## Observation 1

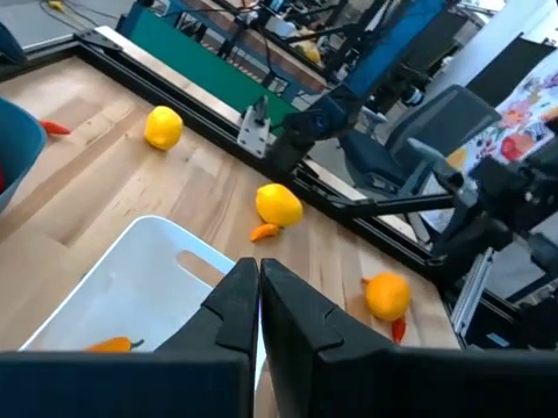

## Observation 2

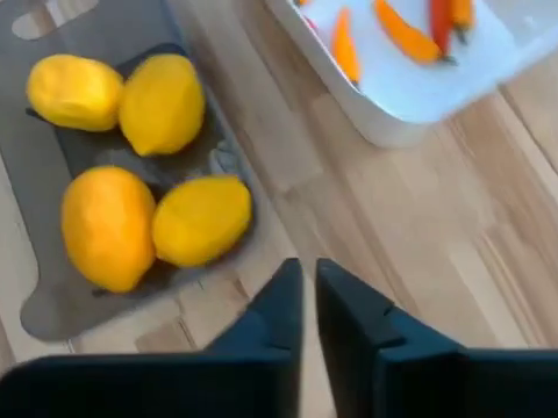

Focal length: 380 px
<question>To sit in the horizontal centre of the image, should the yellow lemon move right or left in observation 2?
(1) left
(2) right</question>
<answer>(2)</answer>
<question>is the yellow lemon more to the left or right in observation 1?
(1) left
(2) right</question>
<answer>(2)</answer>
